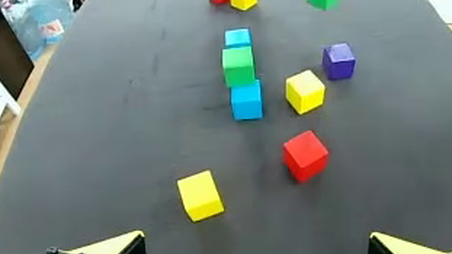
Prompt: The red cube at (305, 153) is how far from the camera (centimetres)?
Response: About 26.9 centimetres

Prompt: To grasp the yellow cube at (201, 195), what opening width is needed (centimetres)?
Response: About 3.2 centimetres

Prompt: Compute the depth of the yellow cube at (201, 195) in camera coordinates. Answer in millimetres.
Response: About 251 millimetres

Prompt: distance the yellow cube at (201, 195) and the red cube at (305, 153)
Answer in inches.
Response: About 3.9 inches

